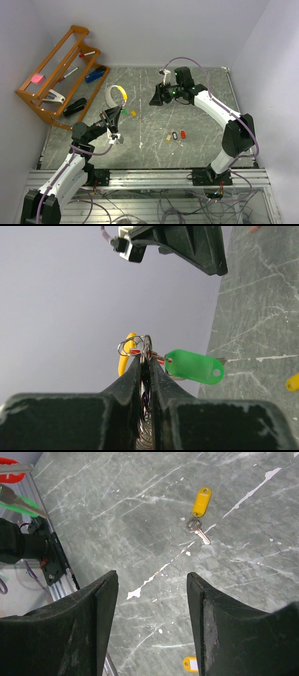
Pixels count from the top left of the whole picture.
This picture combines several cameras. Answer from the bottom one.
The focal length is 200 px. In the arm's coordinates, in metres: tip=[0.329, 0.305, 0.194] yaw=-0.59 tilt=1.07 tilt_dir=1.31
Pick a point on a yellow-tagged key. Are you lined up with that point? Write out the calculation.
Yellow-tagged key: pixel (200, 505)
Spot straight below the gripper: (220, 572)
Gap right in the image ≈ -0.027 m
Gap up in the image ≈ 0.107 m
Image right, in the arm's axes = (cos(yaw), sin(yaw)) = (cos(-0.59), sin(-0.59)) = (0.831, -0.556)
Image up, in the arm's axes = (-sin(yaw), cos(yaw)) = (0.556, 0.831)
Move = gap right × image right + gap up × image up = -0.027 × (0.831, -0.556) + 0.107 × (0.556, 0.831) = (0.037, 0.104) m
Goal = tip + move = (0.329, 0.305) + (0.037, 0.104) = (0.366, 0.409) m
Distance to move = √(0.037² + 0.104²) = 0.110 m
Lined up (within 0.02 m)? 0.110 ≥ 0.02, so no
